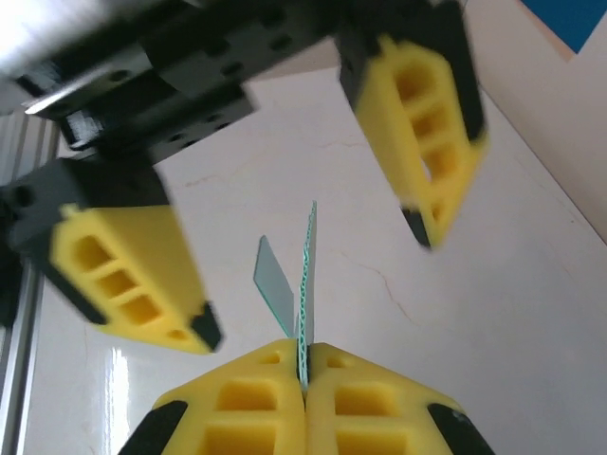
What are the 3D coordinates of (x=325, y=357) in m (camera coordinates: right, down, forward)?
(0.005, 0.028, 0.081)

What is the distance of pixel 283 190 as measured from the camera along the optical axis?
0.528m

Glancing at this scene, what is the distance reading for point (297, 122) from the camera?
0.598 meters

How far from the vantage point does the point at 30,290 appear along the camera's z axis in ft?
1.492

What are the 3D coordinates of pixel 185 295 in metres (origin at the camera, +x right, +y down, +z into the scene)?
(-0.040, 0.023, 0.127)

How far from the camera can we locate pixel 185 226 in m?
0.501

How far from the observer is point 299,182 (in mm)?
534

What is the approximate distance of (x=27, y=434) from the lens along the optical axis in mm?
375

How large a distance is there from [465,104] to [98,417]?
442 millimetres

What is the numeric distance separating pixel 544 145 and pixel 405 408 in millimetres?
616

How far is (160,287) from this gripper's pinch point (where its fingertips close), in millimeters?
51

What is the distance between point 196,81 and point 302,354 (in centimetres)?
8.2

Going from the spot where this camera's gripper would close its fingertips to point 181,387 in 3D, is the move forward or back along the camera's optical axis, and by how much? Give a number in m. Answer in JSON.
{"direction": "back", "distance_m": 0.026}

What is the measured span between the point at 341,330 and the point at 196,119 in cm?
33.7

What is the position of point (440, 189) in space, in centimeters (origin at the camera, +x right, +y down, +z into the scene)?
(4.3, -1.2, 11.4)

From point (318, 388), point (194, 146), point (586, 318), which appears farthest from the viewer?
point (194, 146)

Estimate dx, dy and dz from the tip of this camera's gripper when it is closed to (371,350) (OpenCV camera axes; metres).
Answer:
(0.076, 0.102, 0.317)

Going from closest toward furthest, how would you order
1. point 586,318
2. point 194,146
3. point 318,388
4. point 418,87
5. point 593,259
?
1. point 318,388
2. point 418,87
3. point 586,318
4. point 593,259
5. point 194,146

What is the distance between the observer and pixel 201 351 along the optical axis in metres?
0.124

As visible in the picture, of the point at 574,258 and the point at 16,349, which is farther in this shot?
the point at 574,258

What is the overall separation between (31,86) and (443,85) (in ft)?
0.364

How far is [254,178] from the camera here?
1.772ft

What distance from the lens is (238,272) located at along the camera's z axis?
0.463 m

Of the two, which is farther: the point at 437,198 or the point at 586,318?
the point at 586,318

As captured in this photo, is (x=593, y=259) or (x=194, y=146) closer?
(x=593, y=259)

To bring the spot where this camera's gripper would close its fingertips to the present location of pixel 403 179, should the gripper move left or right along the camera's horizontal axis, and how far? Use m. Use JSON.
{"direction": "right", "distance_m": 0.031}

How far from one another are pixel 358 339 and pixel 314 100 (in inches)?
15.70
